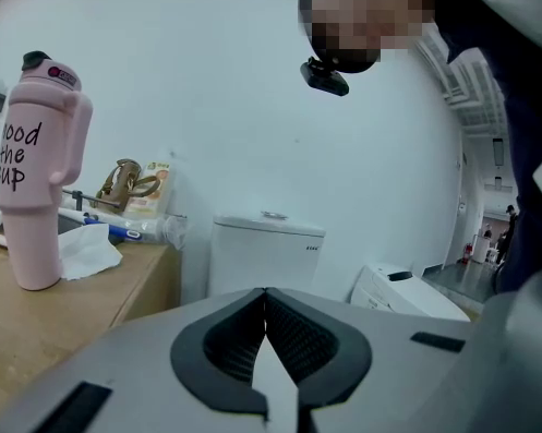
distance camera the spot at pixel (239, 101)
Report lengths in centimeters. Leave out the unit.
52.5
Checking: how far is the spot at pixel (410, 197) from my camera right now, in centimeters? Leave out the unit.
92.9
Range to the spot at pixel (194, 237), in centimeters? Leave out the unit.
55.5
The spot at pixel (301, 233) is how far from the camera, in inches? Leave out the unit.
19.0
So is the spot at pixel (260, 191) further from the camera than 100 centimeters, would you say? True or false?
false
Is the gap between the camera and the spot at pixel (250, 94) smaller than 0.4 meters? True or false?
false
